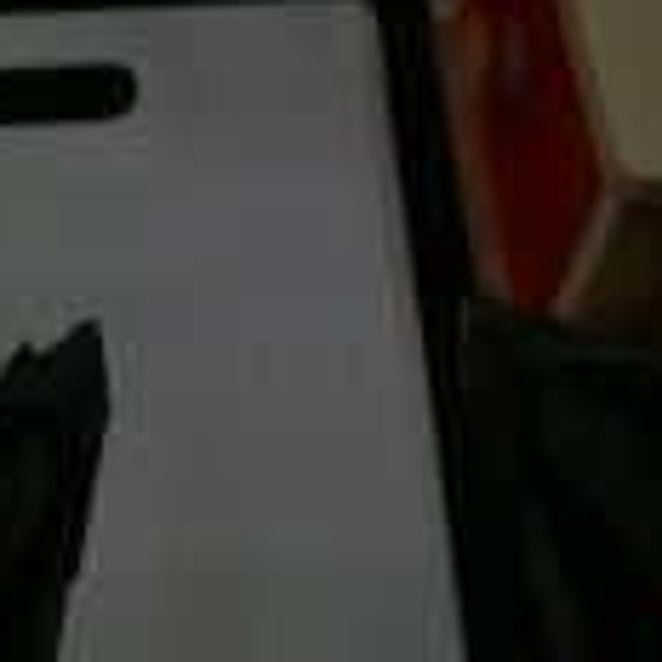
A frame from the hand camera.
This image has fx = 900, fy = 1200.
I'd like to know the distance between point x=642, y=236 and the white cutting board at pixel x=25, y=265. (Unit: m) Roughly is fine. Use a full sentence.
As the crow flies, point x=642, y=236 to the white cutting board at pixel x=25, y=265 is 0.18 m.

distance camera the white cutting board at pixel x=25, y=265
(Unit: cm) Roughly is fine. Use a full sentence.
In camera coordinates, the white cutting board at pixel x=25, y=265 has a depth of 28 cm.

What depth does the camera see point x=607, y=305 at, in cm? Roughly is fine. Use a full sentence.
The range from the camera to point x=607, y=305 is 23 cm.

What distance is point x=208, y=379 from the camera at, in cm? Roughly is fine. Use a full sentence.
Looking through the camera, point x=208, y=379 is about 27 cm away.

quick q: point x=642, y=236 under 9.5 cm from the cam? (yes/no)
No

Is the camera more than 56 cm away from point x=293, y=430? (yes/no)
No

